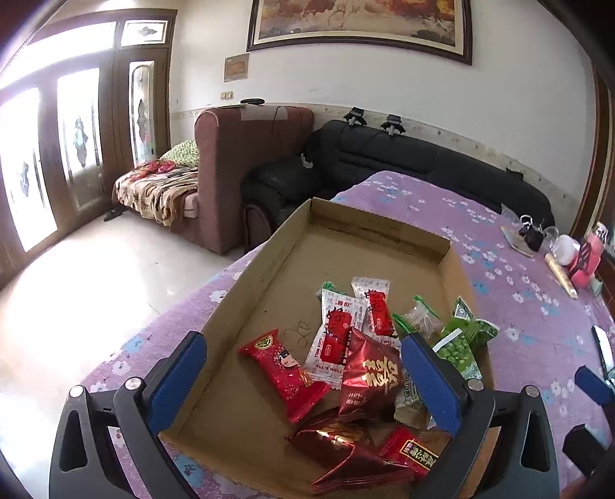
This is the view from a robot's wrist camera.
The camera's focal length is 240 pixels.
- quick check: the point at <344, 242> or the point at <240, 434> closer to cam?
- The point at <240, 434> is the nearer one.
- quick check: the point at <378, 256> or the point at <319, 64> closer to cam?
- The point at <378, 256> is the nearer one.
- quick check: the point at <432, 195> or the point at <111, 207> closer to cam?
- The point at <432, 195> is the nearer one.
